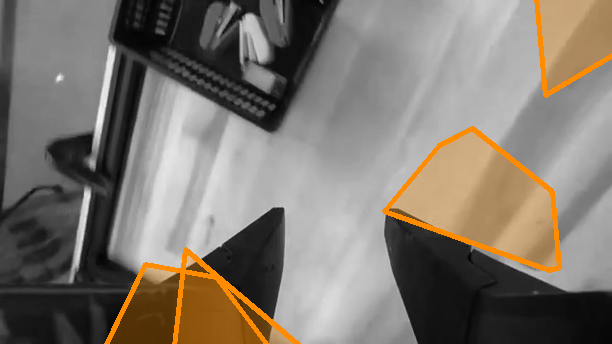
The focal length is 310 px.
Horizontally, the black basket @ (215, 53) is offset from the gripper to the left.
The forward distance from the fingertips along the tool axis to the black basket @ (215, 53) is 185 millimetres.
